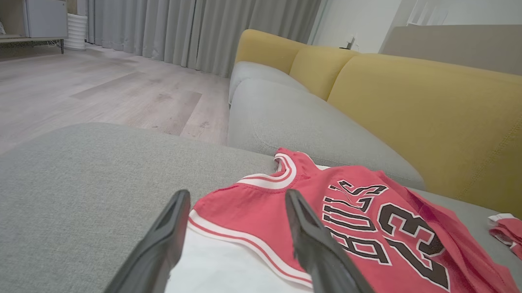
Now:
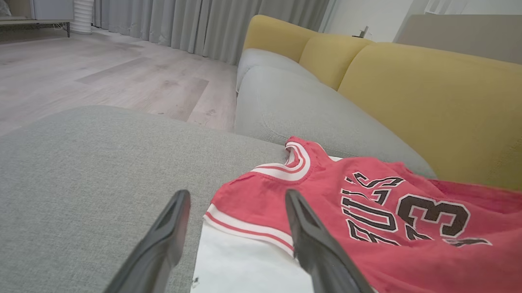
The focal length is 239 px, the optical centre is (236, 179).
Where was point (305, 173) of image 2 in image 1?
[290, 181]
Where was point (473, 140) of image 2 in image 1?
[457, 145]
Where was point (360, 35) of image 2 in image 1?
[347, 47]
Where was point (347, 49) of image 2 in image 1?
[335, 60]
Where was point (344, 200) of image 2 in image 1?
[325, 207]
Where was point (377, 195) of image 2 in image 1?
[362, 203]
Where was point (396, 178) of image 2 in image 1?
[380, 186]
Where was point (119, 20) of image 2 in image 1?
[112, 36]
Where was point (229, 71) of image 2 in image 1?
[222, 84]
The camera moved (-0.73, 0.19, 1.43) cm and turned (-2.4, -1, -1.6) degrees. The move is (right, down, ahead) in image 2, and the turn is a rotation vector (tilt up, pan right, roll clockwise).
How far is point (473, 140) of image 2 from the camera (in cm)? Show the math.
Same point in image 1: (457, 145)
Lens distortion: too large to triangulate
Estimated depth: about 63.5 cm
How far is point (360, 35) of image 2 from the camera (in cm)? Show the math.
Same point in image 1: (347, 47)
Lens distortion: small
With the camera's turn undone = (347, 47) rotated by (2.4, 1, 1.6) degrees = (359, 36)
Disparity in x = 359 - 360 = -1 px, too small to triangulate
Estimated depth: about 201.5 cm
